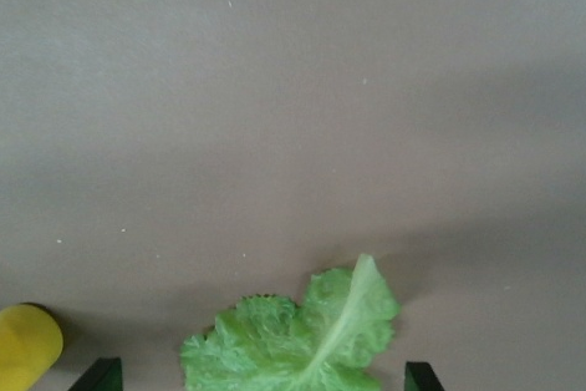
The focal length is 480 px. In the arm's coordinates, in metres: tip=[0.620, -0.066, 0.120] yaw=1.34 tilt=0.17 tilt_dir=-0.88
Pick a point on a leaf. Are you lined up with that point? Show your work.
Leaf: at (296, 375)
Spot straight below the gripper: (299, 247)
Offset right in the picture ≈ 0.000 m
Offset up in the picture ≈ -0.073 m
Picture right, in the arm's axes = (cos(yaw), sin(yaw)) = (cos(1.34), sin(1.34)) = (0.229, 0.973)
Picture up, in the arm's axes = (-sin(yaw), cos(yaw)) = (-0.973, 0.229)
Move = offset right × picture right + offset up × picture up = 0.000 × (0.229, 0.973) + (-0.073) × (-0.973, 0.229) = (0.071, -0.017) m
Target = tip + move = (0.620, -0.066) + (0.071, -0.017) = (0.691, -0.083) m
Distance to move = √(0.071² + (-0.017)²) = 0.073 m
Lined up (within 0.02 m)? 0.073 ≥ 0.02, so no
